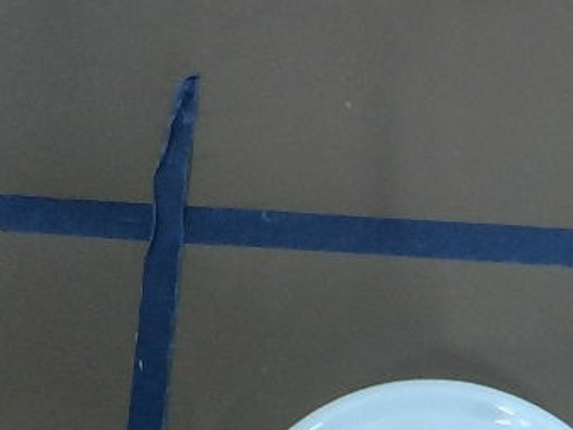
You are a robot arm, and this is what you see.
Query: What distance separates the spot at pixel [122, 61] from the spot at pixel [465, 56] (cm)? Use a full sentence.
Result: The spot at pixel [465, 56] lies at a distance from the spot at pixel [122, 61] of about 9 cm.
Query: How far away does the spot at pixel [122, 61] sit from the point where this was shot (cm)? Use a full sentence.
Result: The range from the camera to the spot at pixel [122, 61] is 22 cm.
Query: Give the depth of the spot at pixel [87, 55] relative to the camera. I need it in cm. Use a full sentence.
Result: Relative to the camera, the spot at pixel [87, 55] sits at a depth of 22 cm.
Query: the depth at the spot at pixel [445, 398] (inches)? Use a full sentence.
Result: From where the picture was taken, the spot at pixel [445, 398] is about 7 in away.
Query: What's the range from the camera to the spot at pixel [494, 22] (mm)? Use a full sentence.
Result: From the viewpoint of this photo, the spot at pixel [494, 22] is 203 mm away.
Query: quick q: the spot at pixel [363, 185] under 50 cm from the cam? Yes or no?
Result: yes
